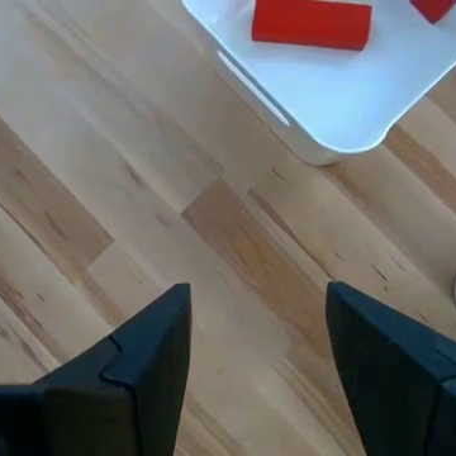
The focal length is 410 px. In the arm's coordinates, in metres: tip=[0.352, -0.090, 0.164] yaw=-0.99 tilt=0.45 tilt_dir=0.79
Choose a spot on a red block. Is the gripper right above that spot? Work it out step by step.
Red block: pixel (313, 23)
Spot straight below the gripper: (264, 276)
Error right in the image ≈ 0.032 m
Error up in the image ≈ 0.167 m
Image right, in the arm's axes = (cos(yaw), sin(yaw)) = (cos(-0.99), sin(-0.99)) = (0.549, -0.836)
Image up, in the arm's axes = (-sin(yaw), cos(yaw)) = (0.836, 0.549)
Move = error right · image right + error up · image up = 0.032 · (0.549, -0.836) + 0.167 · (0.836, 0.549) = (0.157, 0.065) m
New position = tip + move = (0.352, -0.090) + (0.157, 0.065) = (0.509, -0.025) m
Distance to move = √(0.157² + 0.065²) = 0.170 m
Lined up (within 0.02 m)? 0.170 ≥ 0.02, so no
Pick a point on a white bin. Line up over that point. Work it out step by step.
White bin: pixel (331, 95)
Spot straight below the gripper: (264, 276)
Error right in the image ≈ 0.046 m
Error up in the image ≈ 0.125 m
Image right, in the arm's axes = (cos(yaw), sin(yaw)) = (cos(-0.99), sin(-0.99)) = (0.549, -0.836)
Image up, in the arm's axes = (-sin(yaw), cos(yaw)) = (0.836, 0.549)
Move = error right · image right + error up · image up = 0.046 · (0.549, -0.836) + 0.125 · (0.836, 0.549) = (0.130, 0.030) m
New position = tip + move = (0.352, -0.090) + (0.130, 0.030) = (0.482, -0.060) m
Distance to move = √(0.130² + 0.030²) = 0.133 m
Already lined up (within 0.02 m)? 0.133 ≥ 0.02, so no
